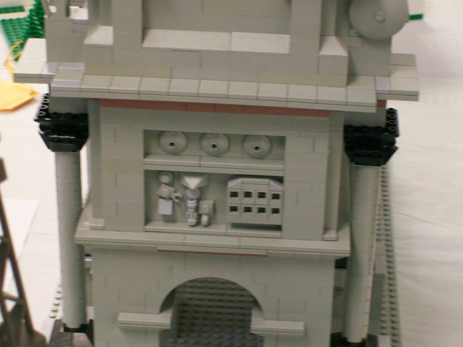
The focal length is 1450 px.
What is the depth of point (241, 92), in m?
0.809
